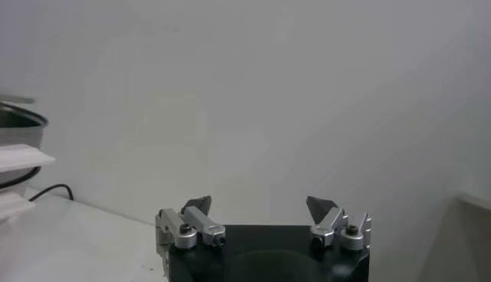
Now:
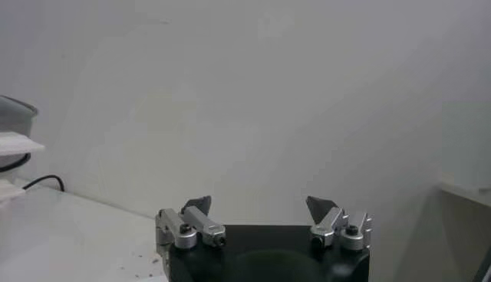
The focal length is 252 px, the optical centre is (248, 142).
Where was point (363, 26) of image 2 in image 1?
[377, 30]
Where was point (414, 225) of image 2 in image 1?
[433, 237]
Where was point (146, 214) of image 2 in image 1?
[155, 224]
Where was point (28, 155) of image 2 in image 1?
[38, 168]
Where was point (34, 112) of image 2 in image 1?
[44, 122]
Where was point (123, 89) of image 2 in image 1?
[133, 97]
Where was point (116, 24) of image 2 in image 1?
[125, 31]
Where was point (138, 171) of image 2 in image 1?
[147, 180]
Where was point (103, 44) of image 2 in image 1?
[112, 52]
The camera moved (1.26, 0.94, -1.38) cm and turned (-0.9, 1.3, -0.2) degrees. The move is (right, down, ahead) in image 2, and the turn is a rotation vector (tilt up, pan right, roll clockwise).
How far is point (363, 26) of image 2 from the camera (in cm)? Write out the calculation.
Match in image 1: (377, 30)
Lens distortion: small
With the camera's turn undone = (377, 30) rotated by (0.9, -1.3, 0.2) degrees = (371, 27)
Shift in x = 371 - 363 = 8 px, too small to triangulate
Depth ~ 55.9 cm
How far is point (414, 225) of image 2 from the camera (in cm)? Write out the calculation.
Match in image 1: (433, 237)
Lens distortion: small
With the camera's turn undone = (433, 237) rotated by (0.9, -1.3, 0.2) degrees = (423, 232)
Shift in x = 423 - 414 = 9 px, too small to triangulate
Depth ~ 60.0 cm
